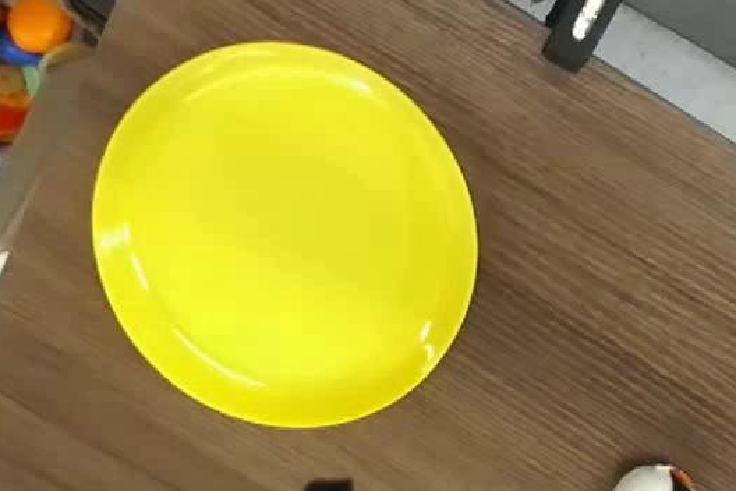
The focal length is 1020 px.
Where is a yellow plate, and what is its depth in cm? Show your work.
Location: (282, 200)
Edges: (143, 94), (424, 375)
Size in the image = sqrt((424 - 143)**2 + (375 - 94)**2) = 397 px
Real size ~ 18.6 cm
Distance = focal length * real size / size in the image = 1020 * 18.6 / 397 = 47.8 cm
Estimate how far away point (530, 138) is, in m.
0.478
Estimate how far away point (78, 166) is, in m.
0.510
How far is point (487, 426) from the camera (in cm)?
53.1
